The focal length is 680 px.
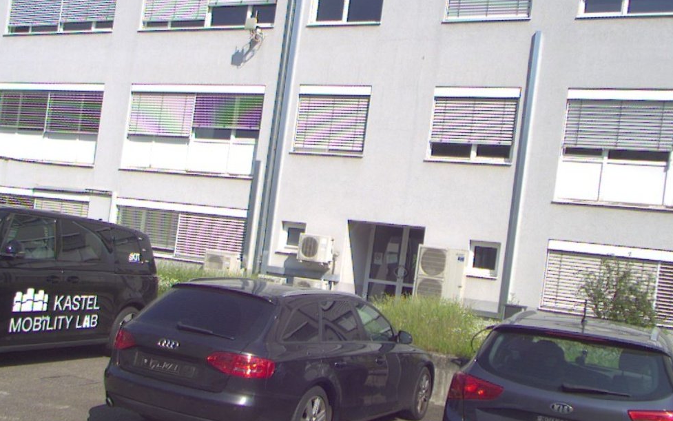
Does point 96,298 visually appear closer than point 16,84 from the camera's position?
Yes

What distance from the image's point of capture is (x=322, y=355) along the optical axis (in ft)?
19.0

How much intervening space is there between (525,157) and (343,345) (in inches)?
382

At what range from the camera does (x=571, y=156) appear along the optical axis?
1460cm

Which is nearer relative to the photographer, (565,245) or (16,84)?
(565,245)

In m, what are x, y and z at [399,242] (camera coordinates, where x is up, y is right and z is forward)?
(-0.93, 1.87, 20.24)

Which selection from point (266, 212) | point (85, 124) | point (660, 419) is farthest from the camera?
point (85, 124)

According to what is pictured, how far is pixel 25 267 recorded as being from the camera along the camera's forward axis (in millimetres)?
7850

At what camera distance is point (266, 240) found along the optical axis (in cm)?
1683

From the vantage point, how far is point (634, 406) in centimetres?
403

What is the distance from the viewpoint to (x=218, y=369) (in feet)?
16.4

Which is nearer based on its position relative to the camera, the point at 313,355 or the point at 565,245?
the point at 313,355

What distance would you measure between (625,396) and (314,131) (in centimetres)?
1337

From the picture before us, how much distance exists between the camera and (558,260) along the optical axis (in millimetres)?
14300

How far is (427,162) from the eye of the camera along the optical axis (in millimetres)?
15597

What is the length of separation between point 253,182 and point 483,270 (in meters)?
6.12

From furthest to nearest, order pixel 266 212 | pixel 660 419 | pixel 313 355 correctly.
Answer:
pixel 266 212, pixel 313 355, pixel 660 419

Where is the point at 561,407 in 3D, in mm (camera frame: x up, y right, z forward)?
(-1166, 1380, 4112)

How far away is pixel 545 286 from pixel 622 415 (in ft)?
35.0

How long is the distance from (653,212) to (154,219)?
1217cm

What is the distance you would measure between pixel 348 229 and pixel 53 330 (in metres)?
8.74

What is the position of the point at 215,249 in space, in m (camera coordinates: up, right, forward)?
(-0.98, -3.15, 17.56)

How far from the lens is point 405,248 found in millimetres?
17290
